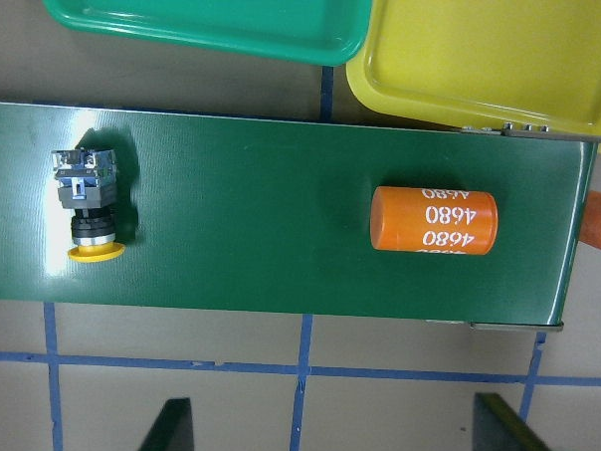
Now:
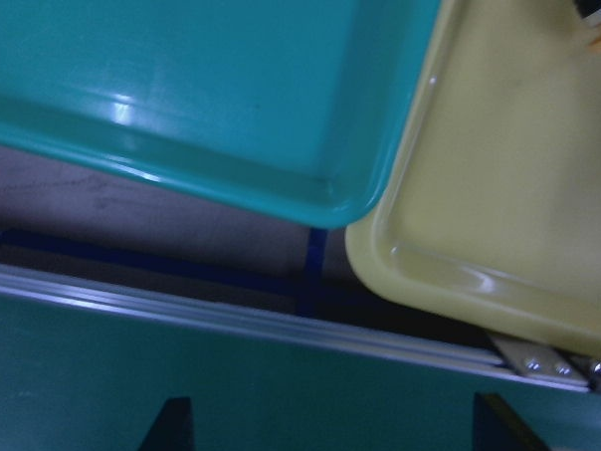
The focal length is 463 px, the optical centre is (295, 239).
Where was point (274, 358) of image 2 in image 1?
[313, 136]
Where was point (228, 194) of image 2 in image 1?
[271, 49]
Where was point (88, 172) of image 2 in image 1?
[173, 57]
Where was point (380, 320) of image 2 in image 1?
hidden
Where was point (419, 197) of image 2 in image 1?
[389, 49]
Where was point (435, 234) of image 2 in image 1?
[402, 74]
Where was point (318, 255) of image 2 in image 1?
[329, 98]
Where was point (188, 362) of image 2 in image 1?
[262, 145]
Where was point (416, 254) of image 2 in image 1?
[392, 88]
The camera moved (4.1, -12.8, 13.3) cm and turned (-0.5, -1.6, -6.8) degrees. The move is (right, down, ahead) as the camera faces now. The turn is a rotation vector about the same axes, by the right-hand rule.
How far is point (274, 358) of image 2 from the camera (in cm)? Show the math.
Same point in image 1: (313, 136)
Lens distortion: small
With the camera's turn undone = (313, 136) rotated by (0.5, 1.6, 6.8) degrees = (338, 135)
Parallax in y = 135 − 358 = -223 px
Pixels from centre = 135 − 239 = -104 px
Depth = (focal length × move down − pixels from centre × move ahead) / parallax = (463 × (-12.8) − (-104) × 13.3) / (-223) = (-5926.4 − (-1383.2)) / (-223) = -4543.2 / (-223) = 20.4 cm
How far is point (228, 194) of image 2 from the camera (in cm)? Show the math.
Same point in image 1: (271, 49)
Lens distortion: small
With the camera's turn undone = (271, 49) rotated by (0.5, 1.6, 6.8) degrees = (307, 44)
Parallax in y = 44 − 194 = -150 px
Pixels from centre = 44 − 239 = -195 px
Depth = (focal length × move down − pixels from centre × move ahead) / parallax = (463 × (-12.8) − (-195) × 13.3) / (-150) = (-5926.4 − (-2593.5)) / (-150) = -3332.9 / (-150) = 22.2 cm
